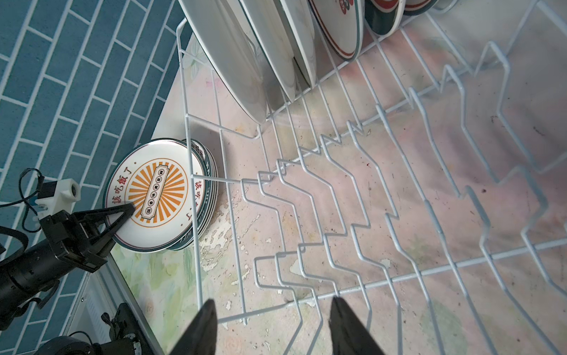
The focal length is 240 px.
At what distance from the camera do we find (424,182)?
0.813 ft

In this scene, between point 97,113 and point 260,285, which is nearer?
point 260,285

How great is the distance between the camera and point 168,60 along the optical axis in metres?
0.60

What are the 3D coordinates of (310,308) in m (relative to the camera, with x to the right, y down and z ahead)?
(0.030, 0.143, 0.284)

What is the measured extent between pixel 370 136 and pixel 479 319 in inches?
7.17

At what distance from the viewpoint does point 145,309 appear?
45.0cm

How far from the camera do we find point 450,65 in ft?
0.85

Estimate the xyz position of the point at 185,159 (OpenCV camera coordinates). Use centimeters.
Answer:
(-17.6, -2.9, 42.0)

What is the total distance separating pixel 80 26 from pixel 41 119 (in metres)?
0.19

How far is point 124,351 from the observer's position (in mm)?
393

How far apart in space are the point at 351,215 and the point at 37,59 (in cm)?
61.4

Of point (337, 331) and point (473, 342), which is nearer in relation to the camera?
point (337, 331)

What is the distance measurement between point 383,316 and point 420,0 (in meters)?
0.29

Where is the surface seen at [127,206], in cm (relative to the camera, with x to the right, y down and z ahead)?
(-26.5, 4.7, 39.0)

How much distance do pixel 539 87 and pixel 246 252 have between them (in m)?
0.35

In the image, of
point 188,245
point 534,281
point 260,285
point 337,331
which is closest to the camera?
point 337,331

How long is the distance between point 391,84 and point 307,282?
0.784 feet

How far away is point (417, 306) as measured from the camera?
0.756 ft

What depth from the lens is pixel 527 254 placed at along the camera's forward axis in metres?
0.20

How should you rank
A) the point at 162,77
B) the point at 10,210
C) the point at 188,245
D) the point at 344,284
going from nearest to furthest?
the point at 344,284 < the point at 188,245 < the point at 10,210 < the point at 162,77

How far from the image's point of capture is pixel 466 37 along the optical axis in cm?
25.5

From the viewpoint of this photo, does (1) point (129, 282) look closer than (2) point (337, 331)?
No

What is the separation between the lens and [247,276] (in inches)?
13.34
